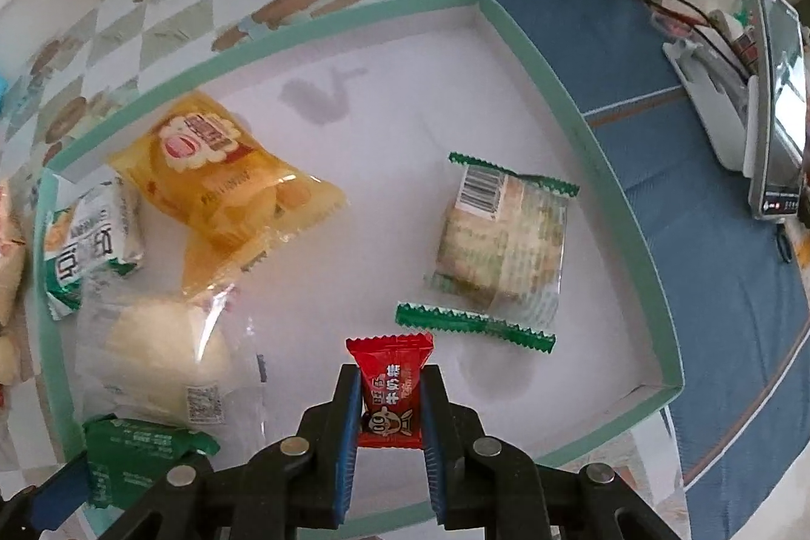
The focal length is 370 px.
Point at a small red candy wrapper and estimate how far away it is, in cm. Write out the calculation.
Position in the image: (390, 363)
Edge pixels: (389, 336), (398, 447)
Size in the image = √((398 - 389)² + (447 - 336)²) = 111 px
Real size ≈ 3.6 cm
Depth = focal length · real size / size in the image = 370 · 3.6 / 111 = 12.0 cm
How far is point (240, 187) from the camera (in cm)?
12.5
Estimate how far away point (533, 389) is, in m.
0.146
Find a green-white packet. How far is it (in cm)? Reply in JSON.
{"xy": [494, 283], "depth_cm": 13.3}
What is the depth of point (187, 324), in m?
0.123
